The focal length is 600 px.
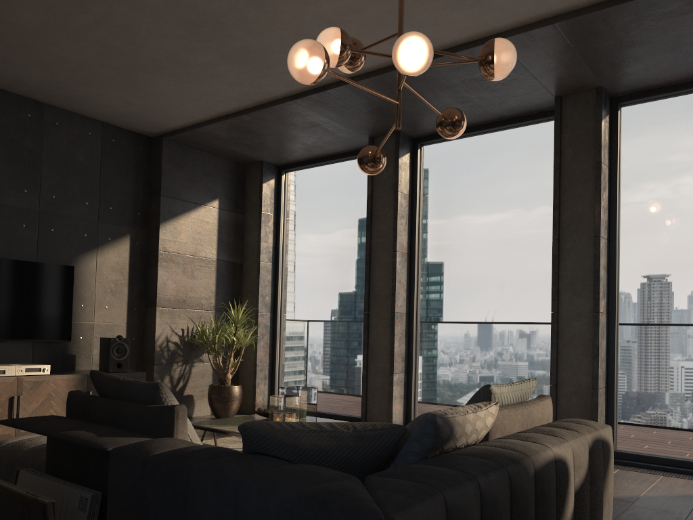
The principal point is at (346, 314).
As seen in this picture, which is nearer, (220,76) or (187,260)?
(220,76)

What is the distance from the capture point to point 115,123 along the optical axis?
610 centimetres

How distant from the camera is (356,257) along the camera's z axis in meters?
6.57

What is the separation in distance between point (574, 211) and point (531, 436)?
312cm

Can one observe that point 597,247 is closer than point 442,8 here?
No

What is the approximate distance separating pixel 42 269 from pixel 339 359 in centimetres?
308

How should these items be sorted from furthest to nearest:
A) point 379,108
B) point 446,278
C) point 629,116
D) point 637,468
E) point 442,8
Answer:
point 446,278, point 379,108, point 629,116, point 637,468, point 442,8

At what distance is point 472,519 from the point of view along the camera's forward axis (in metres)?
1.60

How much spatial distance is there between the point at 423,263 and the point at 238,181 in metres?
2.63

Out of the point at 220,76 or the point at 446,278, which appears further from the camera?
the point at 446,278

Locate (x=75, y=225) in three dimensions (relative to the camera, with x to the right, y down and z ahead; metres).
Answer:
(-2.64, -0.87, 5.82)

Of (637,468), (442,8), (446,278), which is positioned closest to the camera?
(442,8)

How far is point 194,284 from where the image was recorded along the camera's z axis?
671 centimetres

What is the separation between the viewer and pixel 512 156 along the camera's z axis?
5520 mm

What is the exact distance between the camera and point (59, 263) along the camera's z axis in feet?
18.7

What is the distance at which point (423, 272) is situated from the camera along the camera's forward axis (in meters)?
6.04

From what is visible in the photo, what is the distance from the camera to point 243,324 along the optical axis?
6749 millimetres

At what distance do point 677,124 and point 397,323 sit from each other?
9.48ft

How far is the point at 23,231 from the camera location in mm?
5430

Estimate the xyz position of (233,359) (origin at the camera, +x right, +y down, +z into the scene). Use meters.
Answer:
(-1.35, 0.54, 7.17)

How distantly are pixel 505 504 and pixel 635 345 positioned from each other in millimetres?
3573

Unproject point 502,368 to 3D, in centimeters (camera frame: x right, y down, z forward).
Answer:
(143, 49, 549)

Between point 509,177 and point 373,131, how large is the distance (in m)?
1.43
